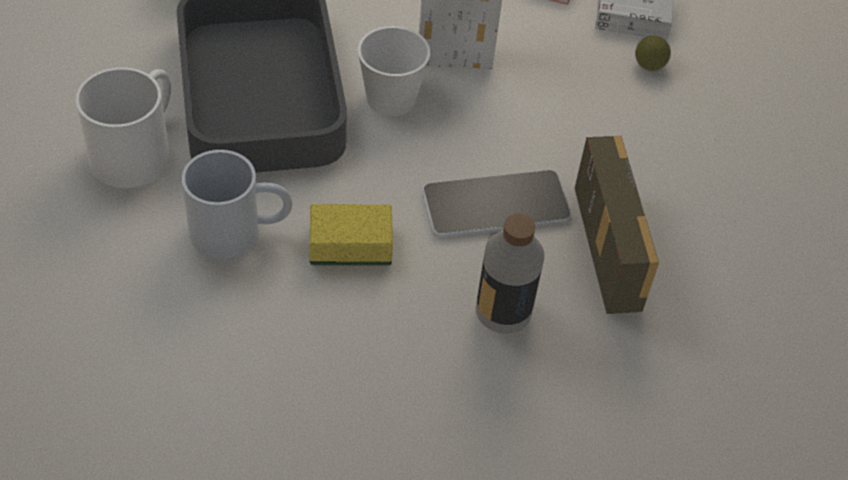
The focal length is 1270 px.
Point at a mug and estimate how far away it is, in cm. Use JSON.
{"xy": [132, 142], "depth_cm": 132.5}
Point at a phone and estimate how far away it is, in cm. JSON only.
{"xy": [494, 202], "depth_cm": 138.6}
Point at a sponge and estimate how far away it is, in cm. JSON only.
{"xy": [351, 234], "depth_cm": 131.0}
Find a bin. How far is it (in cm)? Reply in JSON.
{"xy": [262, 81], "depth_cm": 148.7}
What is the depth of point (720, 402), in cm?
125.3
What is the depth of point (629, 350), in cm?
128.5
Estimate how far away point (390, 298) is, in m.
1.307
